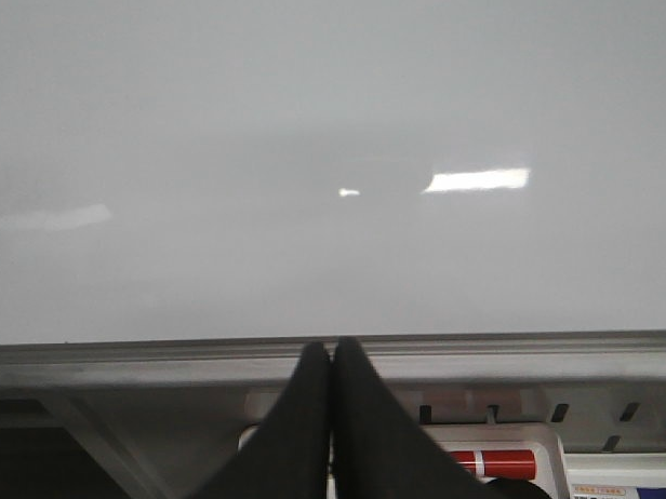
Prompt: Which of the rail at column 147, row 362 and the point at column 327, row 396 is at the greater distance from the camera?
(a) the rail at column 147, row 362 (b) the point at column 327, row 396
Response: a

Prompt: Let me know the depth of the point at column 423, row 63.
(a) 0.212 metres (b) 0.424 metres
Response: a

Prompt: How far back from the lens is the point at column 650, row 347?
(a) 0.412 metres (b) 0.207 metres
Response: b

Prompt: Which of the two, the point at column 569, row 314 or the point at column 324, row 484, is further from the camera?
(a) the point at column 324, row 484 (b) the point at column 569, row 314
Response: b

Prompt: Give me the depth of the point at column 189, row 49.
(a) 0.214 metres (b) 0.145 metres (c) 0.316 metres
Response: a

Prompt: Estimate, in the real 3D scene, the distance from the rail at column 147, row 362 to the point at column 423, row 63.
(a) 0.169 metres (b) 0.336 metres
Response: a

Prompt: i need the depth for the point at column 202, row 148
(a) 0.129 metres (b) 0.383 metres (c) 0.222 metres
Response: c

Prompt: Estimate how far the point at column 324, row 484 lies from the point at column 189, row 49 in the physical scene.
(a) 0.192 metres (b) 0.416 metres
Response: a

